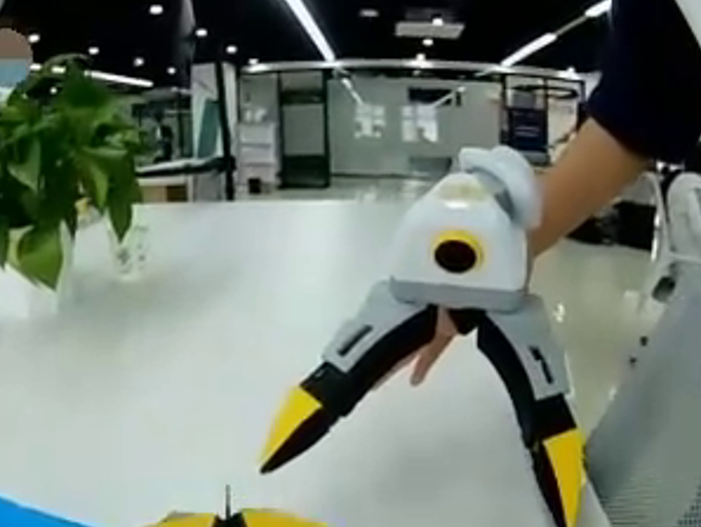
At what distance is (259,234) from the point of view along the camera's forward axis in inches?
44.35

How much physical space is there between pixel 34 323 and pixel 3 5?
163.44 inches

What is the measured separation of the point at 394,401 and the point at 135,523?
0.237m

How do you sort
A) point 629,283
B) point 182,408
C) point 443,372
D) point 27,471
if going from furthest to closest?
point 629,283 > point 443,372 > point 182,408 > point 27,471

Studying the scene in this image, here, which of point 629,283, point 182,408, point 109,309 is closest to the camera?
point 182,408

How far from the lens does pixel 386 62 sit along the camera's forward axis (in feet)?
19.241

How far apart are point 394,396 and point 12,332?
0.458 metres

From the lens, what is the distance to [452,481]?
30.9 centimetres

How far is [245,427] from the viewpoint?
0.362 meters

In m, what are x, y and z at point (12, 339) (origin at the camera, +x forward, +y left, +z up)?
(0.479, 0.391, -0.089)

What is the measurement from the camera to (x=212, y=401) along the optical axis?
1.298ft

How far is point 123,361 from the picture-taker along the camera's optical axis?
45.5cm

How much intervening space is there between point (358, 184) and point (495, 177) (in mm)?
5738

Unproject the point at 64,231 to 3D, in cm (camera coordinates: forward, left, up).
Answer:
(50.9, 33.0, 4.1)

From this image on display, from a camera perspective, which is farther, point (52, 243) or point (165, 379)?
point (52, 243)

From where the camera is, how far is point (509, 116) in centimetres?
583.4

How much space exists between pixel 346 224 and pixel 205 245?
386 mm

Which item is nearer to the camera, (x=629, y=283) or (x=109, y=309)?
(x=109, y=309)

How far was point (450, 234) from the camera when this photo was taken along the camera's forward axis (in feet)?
0.814

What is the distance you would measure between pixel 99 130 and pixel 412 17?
5690 millimetres

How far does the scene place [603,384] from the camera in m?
2.299

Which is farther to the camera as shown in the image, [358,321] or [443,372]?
[443,372]

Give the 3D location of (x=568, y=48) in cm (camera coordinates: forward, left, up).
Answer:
(559.8, -297.6, 272.6)
